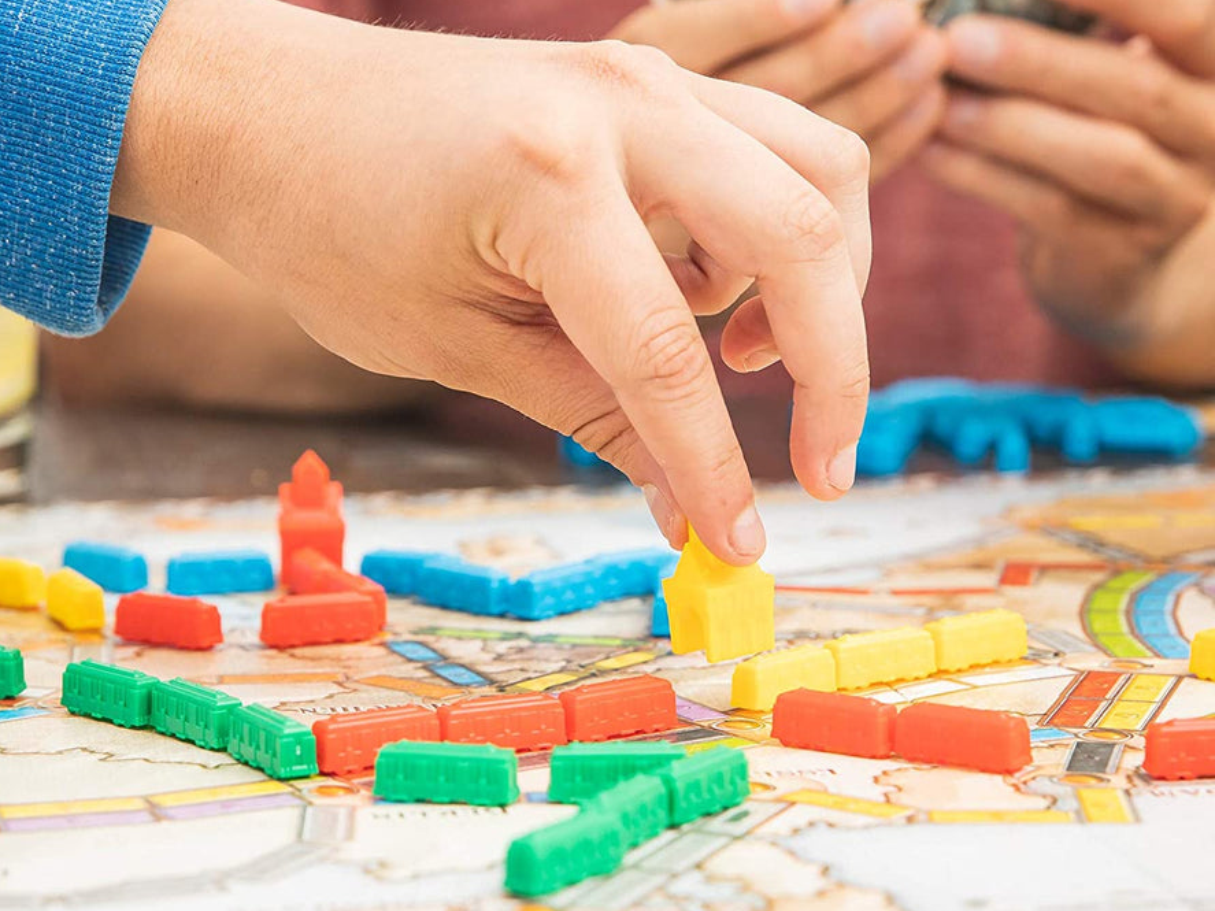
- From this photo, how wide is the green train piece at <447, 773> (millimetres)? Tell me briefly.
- The green train piece at <447, 773> measures 8 millimeters across.
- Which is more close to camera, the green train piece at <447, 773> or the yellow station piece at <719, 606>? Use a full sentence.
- Of the two, the green train piece at <447, 773> and the yellow station piece at <719, 606>, the one nearest the camera is the green train piece.
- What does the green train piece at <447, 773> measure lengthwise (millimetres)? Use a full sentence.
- The longest side of the green train piece at <447, 773> is approximately 21 millimeters.
